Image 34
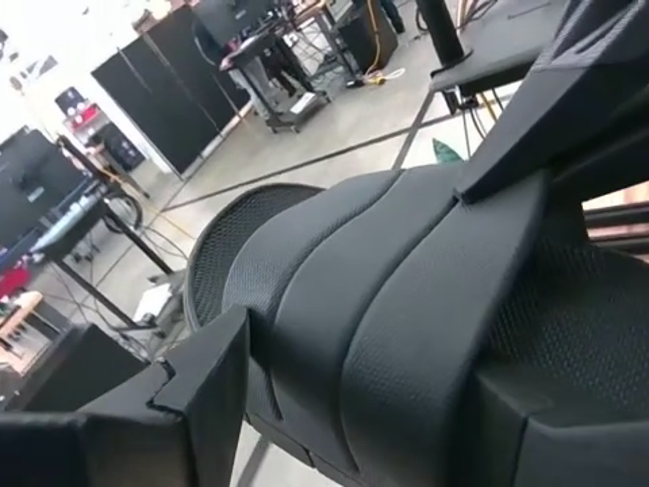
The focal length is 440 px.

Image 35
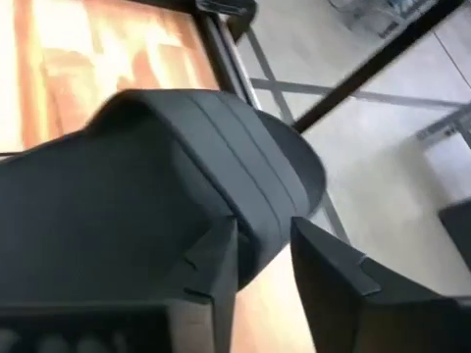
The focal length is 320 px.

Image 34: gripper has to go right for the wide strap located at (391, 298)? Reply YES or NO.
YES

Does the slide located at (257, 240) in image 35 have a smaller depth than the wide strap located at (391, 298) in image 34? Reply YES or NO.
NO

